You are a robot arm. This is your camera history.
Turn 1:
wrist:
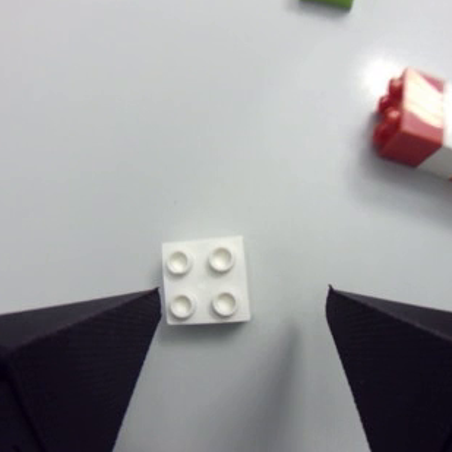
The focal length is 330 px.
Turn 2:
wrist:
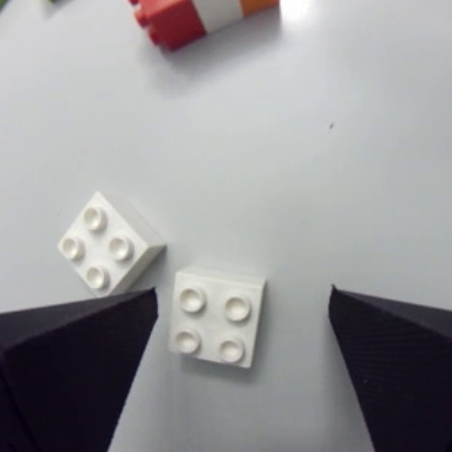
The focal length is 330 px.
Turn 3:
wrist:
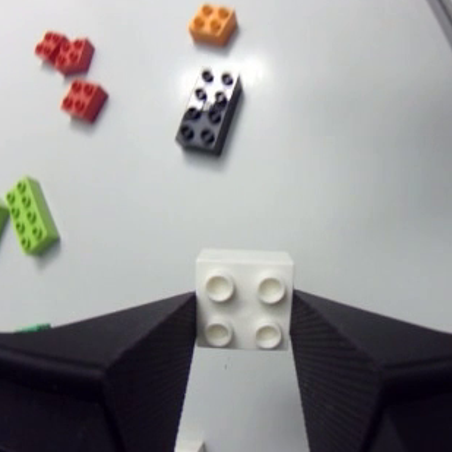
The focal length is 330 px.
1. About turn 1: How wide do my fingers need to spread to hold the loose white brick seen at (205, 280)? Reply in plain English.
Probably around 31 mm.
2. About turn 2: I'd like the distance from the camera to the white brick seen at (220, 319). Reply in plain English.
The camera is 110 mm from the white brick seen at (220, 319).
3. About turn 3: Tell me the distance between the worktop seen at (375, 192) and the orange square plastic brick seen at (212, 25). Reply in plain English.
Looks like 188 mm.
